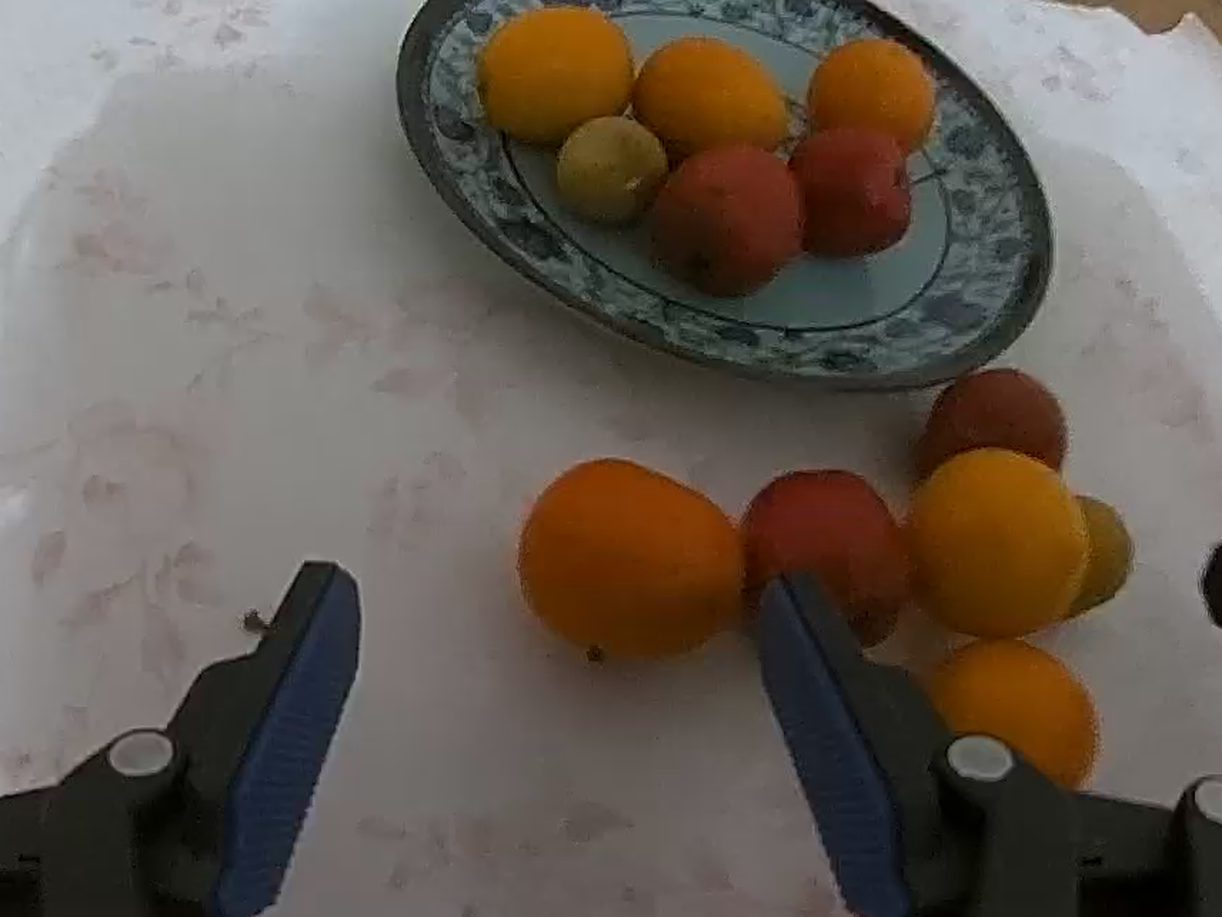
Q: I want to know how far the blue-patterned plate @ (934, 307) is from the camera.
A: 19.6 centimetres
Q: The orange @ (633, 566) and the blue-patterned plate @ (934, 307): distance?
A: 11.5 centimetres
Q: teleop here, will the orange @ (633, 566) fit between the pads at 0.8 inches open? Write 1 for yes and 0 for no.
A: 0
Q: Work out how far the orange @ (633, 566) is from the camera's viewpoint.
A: 12.4 centimetres
